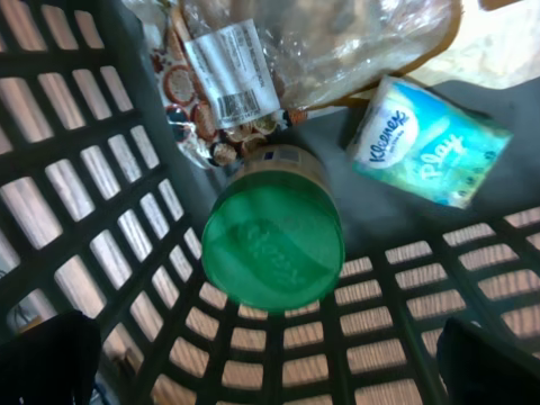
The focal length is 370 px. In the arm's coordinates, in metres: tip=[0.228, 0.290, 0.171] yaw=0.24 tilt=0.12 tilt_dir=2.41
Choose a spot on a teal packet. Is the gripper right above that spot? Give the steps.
Teal packet: pixel (425, 147)
Where the gripper would land: (272, 222)
Offset right in the picture ≈ 0.080 m
Offset up in the picture ≈ 0.026 m
Picture right, in the arm's axes = (cos(yaw), sin(yaw)) = (cos(0.24), sin(0.24)) = (0.971, 0.238)
Picture up, in the arm's axes = (-sin(yaw), cos(yaw)) = (-0.238, 0.971)
Move = offset right × picture right + offset up × picture up = 0.080 × (0.971, 0.238) + 0.026 × (-0.238, 0.971) = (0.071, 0.044) m
Goal = tip + move = (0.228, 0.290) + (0.071, 0.044) = (0.299, 0.334) m
Length of the move = √(0.071² + 0.044²) = 0.084 m
Lined up (within 0.02 m)? 0.084 ≥ 0.02, so no
